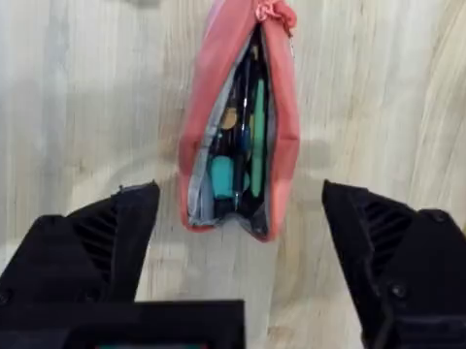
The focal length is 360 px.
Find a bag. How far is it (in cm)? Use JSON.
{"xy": [240, 137], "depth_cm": 33.0}
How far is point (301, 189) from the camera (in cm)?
37.8
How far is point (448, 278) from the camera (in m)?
0.114
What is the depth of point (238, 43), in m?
0.266
